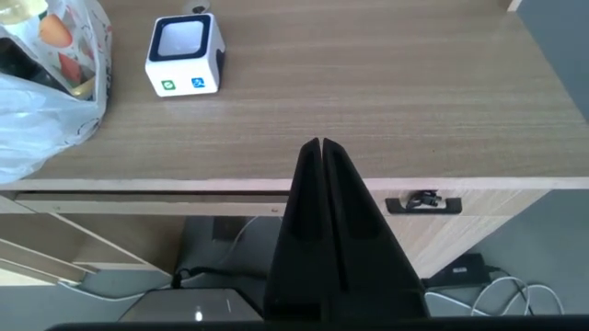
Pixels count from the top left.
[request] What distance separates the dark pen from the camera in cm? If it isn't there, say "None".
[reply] None
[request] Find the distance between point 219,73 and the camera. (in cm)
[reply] around 47.2 cm
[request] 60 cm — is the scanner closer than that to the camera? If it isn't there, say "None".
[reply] yes
